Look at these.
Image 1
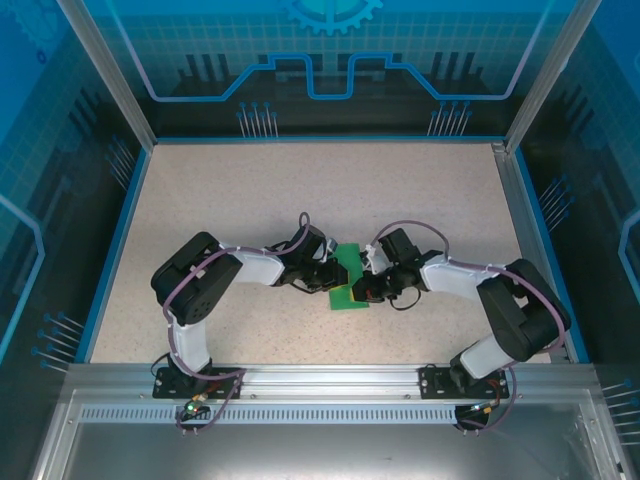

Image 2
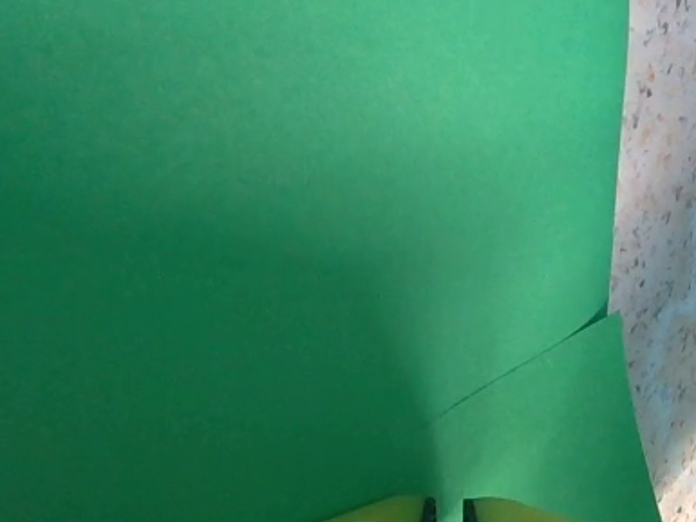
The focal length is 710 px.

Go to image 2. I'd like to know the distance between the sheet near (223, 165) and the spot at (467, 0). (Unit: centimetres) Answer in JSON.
{"estimate_cm": 3.4}
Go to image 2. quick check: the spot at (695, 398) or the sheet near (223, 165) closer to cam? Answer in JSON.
{"estimate": "sheet near (223, 165)"}
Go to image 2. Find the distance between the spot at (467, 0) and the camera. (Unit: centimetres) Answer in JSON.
{"estimate_cm": 7.6}
